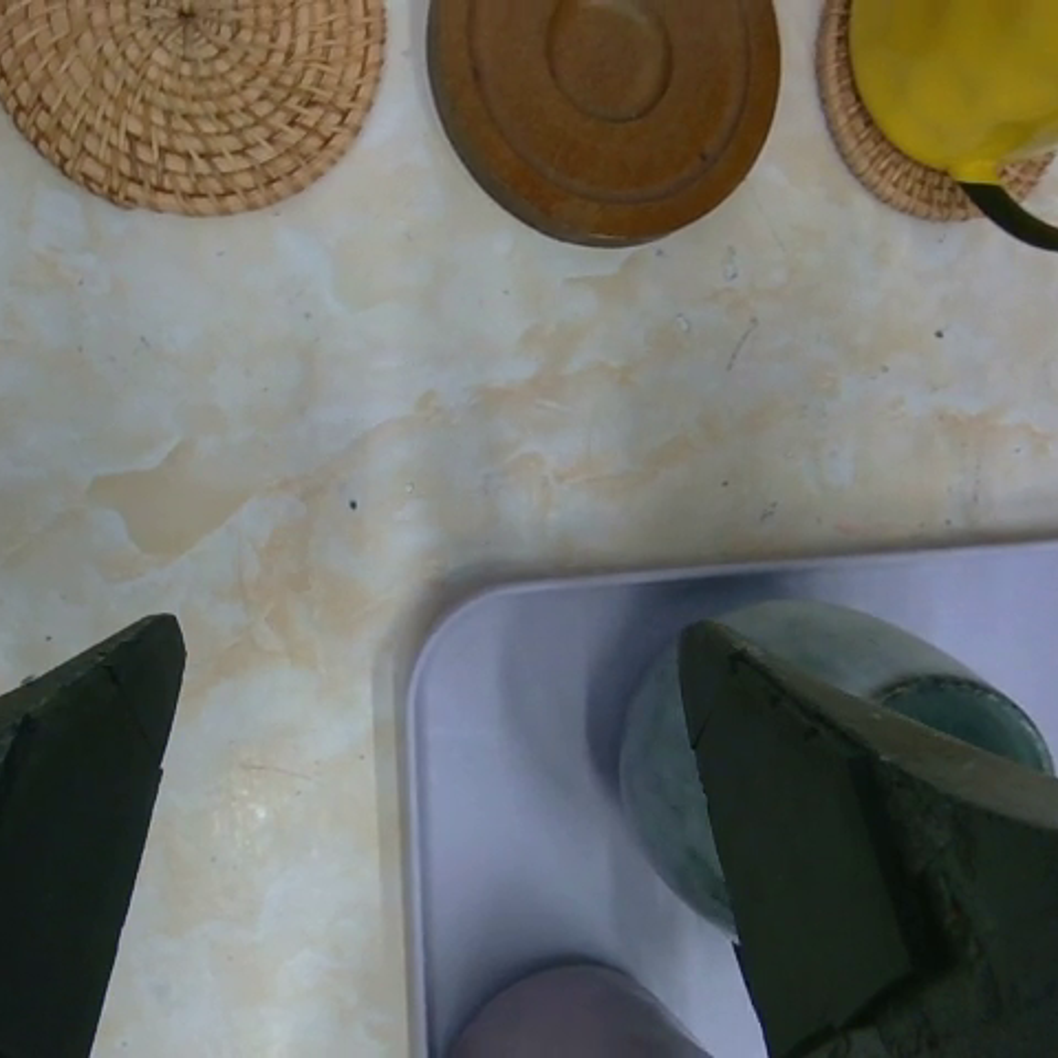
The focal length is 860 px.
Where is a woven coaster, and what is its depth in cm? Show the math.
Position in the image: (201, 109)
Edge pixels: (5, 108), (369, 108)
Apparent span = 369 − 5 = 364 px
Actual span ≈ 9.4 cm
Depth = focal length × actual span / apparent span = 860 × 9.4 / 364 = 22.2 cm
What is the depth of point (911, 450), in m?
0.294
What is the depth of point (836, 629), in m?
0.218
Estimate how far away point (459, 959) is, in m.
0.266
